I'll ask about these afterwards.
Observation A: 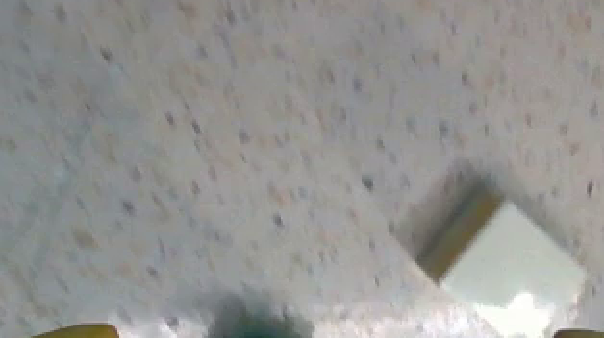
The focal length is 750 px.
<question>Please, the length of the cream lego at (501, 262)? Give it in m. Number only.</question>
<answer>0.044</answer>
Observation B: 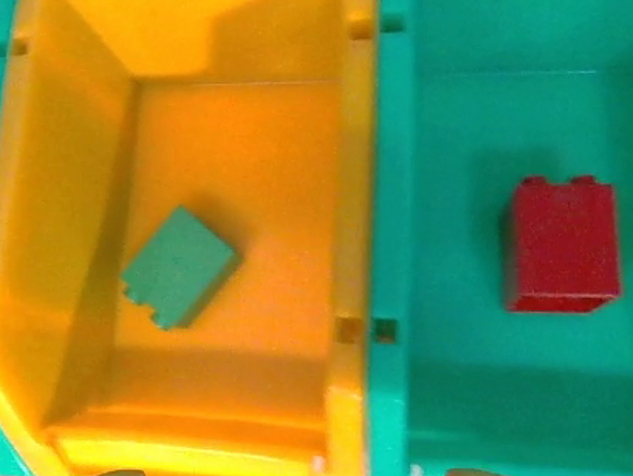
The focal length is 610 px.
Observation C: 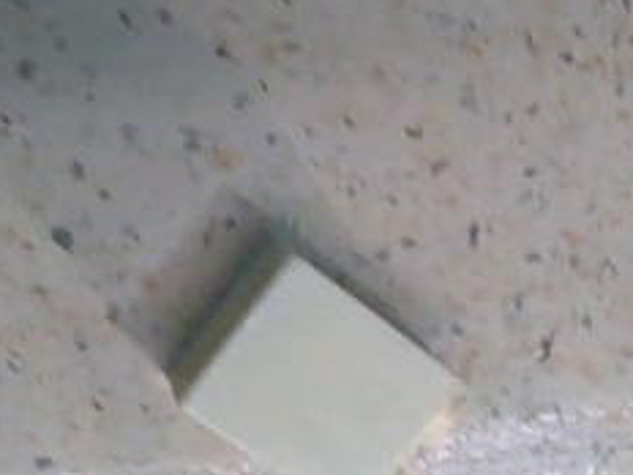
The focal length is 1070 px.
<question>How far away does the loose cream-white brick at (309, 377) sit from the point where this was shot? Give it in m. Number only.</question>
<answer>0.175</answer>
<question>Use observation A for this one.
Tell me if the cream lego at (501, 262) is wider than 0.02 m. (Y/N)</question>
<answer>Y</answer>
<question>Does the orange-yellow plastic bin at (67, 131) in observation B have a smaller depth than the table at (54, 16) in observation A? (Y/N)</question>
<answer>N</answer>
